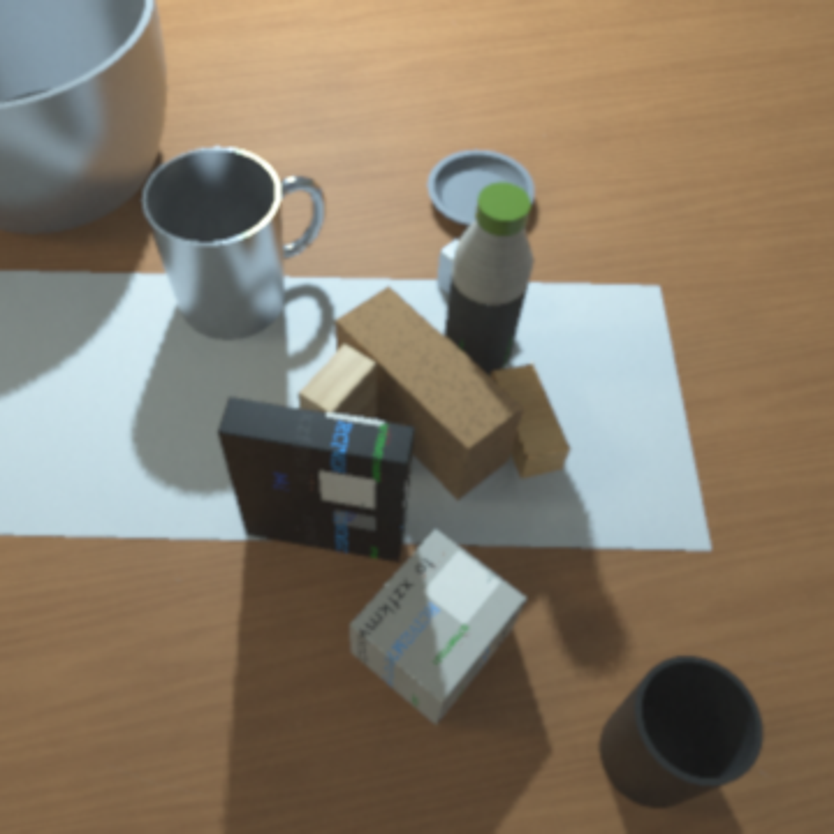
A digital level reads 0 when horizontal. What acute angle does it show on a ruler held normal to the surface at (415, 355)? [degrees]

90°

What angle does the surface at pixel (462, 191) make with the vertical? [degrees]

90°

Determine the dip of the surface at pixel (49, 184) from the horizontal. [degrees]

81°

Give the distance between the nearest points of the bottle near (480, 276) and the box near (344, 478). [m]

0.119 m

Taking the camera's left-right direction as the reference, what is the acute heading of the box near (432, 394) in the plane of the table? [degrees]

48°

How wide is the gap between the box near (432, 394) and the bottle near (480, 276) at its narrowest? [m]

0.016 m

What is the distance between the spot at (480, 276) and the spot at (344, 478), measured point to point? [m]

0.152 m

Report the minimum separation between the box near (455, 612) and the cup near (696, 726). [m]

0.070 m

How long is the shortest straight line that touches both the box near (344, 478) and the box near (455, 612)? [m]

0.014 m

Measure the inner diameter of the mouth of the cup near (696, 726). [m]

0.054 m

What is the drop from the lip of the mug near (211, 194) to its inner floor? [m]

0.098 m

